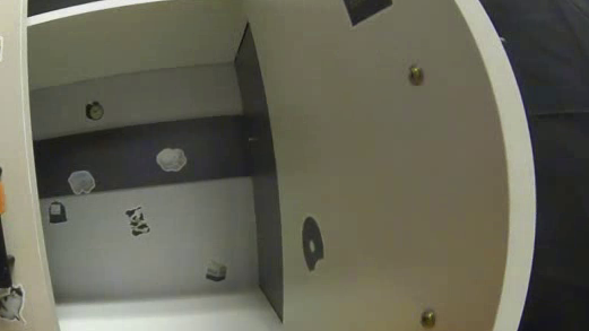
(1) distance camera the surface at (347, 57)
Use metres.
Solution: 0.174 m
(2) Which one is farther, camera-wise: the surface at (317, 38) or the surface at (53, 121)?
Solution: the surface at (53, 121)
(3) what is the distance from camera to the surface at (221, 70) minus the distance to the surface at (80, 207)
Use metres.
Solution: 0.092 m
